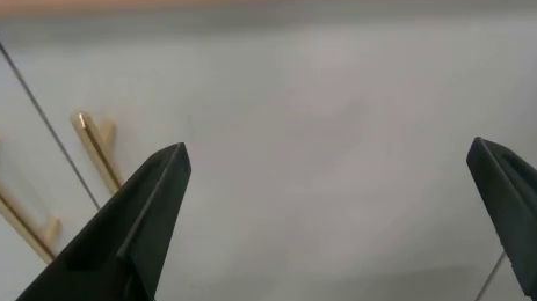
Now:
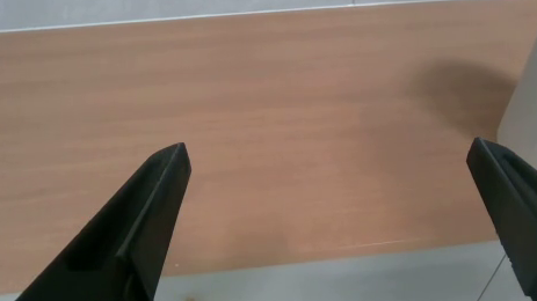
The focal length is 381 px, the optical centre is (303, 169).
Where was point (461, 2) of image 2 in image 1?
out of view
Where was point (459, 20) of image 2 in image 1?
out of view
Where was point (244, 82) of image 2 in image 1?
out of view
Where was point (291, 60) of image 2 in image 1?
out of view
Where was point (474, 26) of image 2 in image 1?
out of view
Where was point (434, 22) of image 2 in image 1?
out of view
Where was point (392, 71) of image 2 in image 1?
out of view
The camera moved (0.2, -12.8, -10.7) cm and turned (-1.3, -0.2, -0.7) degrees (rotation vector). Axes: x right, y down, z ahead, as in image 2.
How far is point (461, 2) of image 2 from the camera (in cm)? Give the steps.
Same point in image 1: out of view, so can't triangulate
Depth: about 69.8 cm
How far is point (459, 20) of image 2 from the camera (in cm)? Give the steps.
Same point in image 1: out of view, so can't triangulate
Depth: about 63.8 cm
